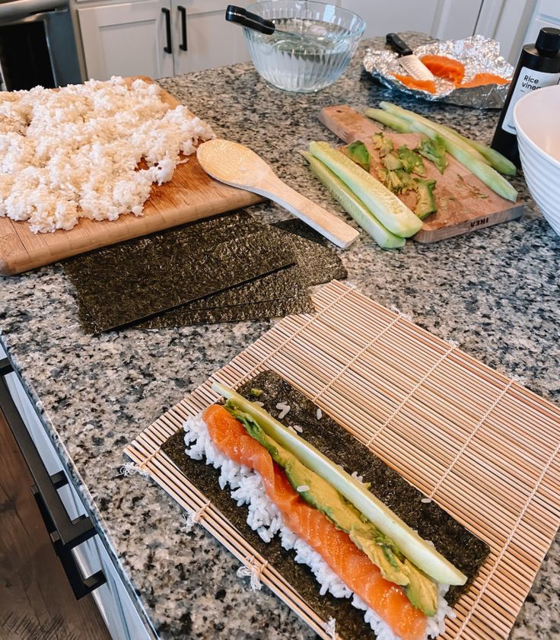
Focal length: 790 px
Okay, the wooden spoon versus the nori seaweed sheet located at x=351, y=463: which one's closer to the camera?
=> The nori seaweed sheet
Find the true width of the cucumber spear located at x=459, y=151. (in centimetres) Roughly is fine. Don't use digits.
=> Two centimetres
how wide would u say the nori seaweed sheet located at x=351, y=463 is
(in centimetres) Roughly is fine. Don't use digits.
=> Ten centimetres
I'm curious how long the sliced cucumber located at x=354, y=494 is. (in centimetres) Roughly is fine. Don't use digits.
=> Nineteen centimetres
I'm curious how long the nori seaweed sheet located at x=351, y=463 is. (in centimetres) Roughly is fine. Don't use digits.
=> Twenty-one centimetres
Which has more distance from the camera: the sliced cucumber located at x=354, y=494 or the cucumber spear located at x=459, y=151?
=> The cucumber spear
What is the true 3D distance from the nori seaweed sheet located at x=351, y=463 to the wooden spoon located at x=269, y=186? (in centimetres) Roughly is fine. Don't use digits.
=> Thirty-one centimetres
